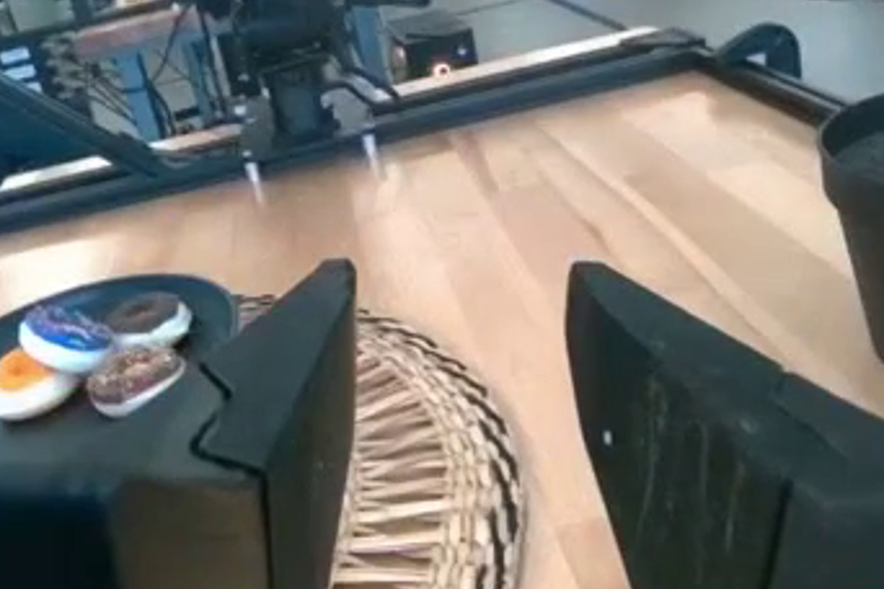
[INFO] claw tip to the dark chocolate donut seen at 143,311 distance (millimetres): 409
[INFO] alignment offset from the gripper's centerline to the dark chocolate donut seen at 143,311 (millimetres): left by 145; down by 189
